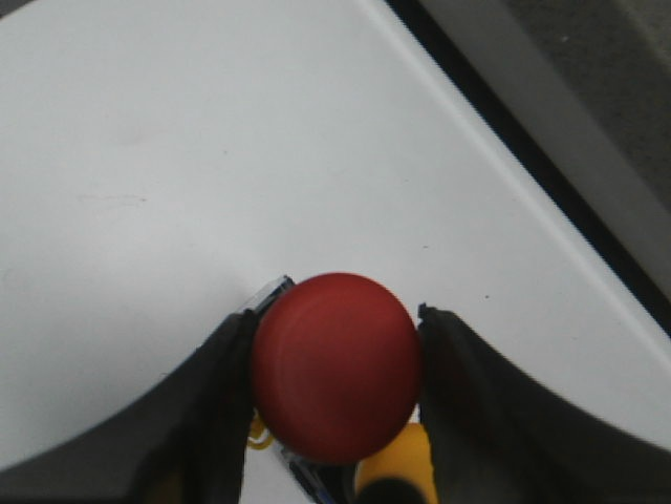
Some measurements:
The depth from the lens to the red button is 107 mm.
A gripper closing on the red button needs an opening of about 37 mm.
